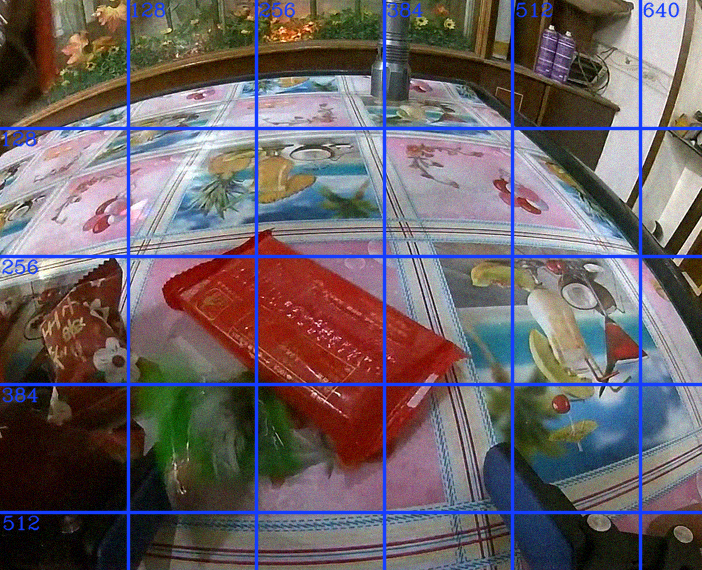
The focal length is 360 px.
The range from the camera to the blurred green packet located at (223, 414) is 4.1in.
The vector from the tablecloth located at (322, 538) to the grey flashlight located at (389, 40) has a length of 17.7in.
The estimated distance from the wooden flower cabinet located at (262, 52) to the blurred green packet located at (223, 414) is 46.2in.
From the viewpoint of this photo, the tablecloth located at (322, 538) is 3.4in away.
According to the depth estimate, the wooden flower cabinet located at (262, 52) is 37.2in from the camera.
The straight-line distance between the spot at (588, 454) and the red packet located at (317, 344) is 4.5in.
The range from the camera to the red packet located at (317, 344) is 4.7in.
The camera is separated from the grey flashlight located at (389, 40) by 13.7in.
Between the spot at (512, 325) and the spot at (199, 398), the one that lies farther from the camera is the spot at (512, 325).
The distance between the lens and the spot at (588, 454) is 4.2in.
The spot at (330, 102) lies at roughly 14.7in from the camera.
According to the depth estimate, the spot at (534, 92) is 41.1in from the camera.
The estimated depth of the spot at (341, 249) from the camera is 7.1in.
